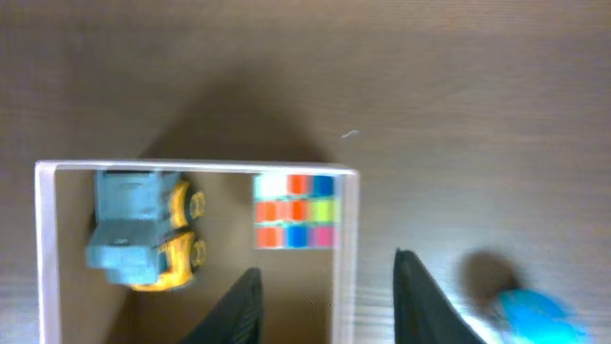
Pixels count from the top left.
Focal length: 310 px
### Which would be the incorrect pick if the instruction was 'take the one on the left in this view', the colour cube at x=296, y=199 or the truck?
the colour cube

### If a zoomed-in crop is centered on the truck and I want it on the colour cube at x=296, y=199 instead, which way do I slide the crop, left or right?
right

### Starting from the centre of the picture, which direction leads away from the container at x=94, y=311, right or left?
right

